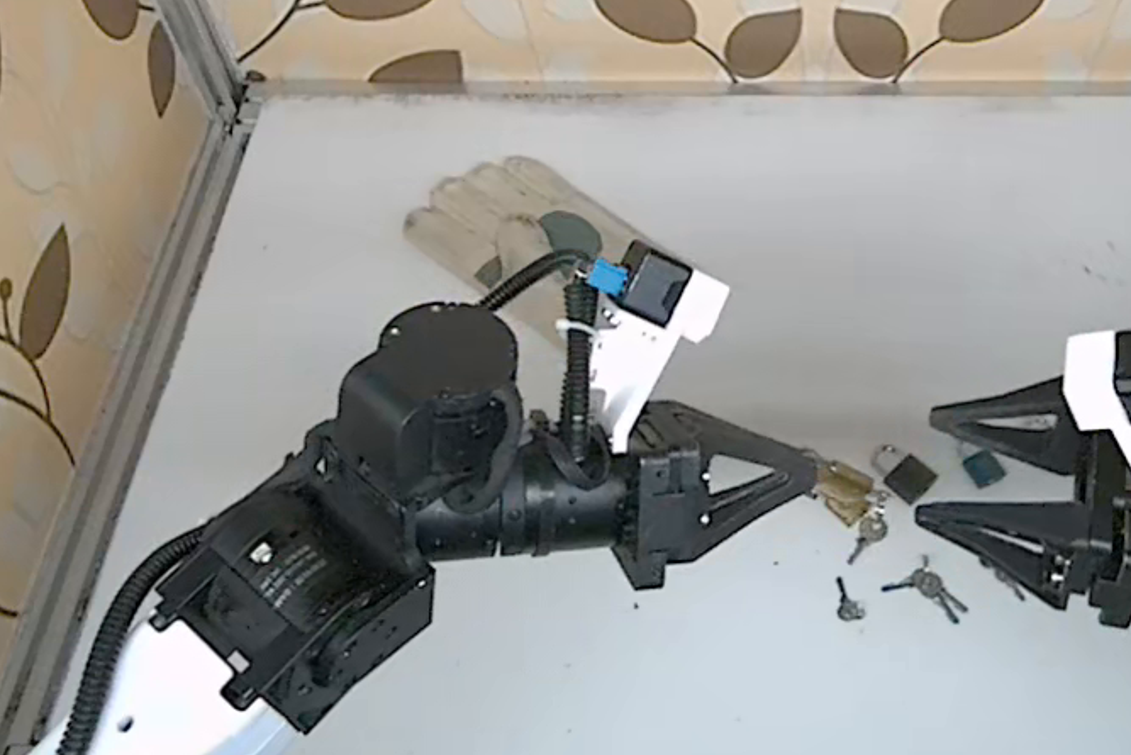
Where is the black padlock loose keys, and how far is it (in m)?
(928, 581), 0.907 m
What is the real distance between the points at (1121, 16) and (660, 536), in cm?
83.9
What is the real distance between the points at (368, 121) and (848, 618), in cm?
68.1
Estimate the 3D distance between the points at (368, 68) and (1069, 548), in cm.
94.4
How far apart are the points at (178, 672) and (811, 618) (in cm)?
51.1
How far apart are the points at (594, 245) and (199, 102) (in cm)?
46.2
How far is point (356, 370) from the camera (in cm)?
49.0
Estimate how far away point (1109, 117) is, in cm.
122.9
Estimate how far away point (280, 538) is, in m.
0.498
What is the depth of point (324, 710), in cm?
50.0
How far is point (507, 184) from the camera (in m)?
1.151
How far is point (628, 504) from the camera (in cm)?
56.1
